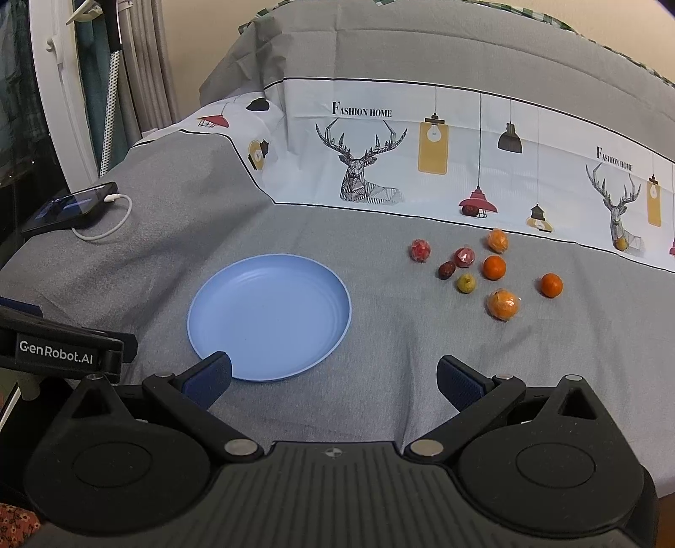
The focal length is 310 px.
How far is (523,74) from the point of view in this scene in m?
0.48

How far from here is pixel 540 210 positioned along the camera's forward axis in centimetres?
55.0

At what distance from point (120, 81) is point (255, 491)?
94.0 centimetres

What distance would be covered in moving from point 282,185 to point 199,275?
0.917 ft

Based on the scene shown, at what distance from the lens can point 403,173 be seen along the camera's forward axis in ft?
2.00

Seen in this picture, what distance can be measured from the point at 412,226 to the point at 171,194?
1.283 ft

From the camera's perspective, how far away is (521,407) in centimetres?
7.5

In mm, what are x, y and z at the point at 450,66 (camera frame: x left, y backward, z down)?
(-243, -522, -457)

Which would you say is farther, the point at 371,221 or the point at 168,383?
the point at 371,221

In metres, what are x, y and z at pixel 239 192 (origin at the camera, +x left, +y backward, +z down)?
(0.166, -0.508, -0.152)

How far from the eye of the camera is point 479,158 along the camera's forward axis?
0.57 metres

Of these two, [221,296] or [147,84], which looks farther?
[147,84]

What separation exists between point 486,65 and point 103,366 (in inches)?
30.27

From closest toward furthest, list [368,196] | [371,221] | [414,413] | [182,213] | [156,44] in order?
[414,413] → [182,213] → [371,221] → [368,196] → [156,44]

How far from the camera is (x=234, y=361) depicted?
33.4 cm

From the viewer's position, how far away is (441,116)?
56.8 centimetres

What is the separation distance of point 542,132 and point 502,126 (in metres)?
0.10

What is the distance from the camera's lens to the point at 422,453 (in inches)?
2.17

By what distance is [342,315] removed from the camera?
37.4 centimetres

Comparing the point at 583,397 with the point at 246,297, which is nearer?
the point at 583,397

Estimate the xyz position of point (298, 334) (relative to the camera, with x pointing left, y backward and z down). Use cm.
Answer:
(4.4, -36.5, 6.2)

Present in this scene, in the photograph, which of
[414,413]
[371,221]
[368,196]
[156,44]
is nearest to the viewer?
[414,413]

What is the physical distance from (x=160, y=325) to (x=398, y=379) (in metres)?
0.30
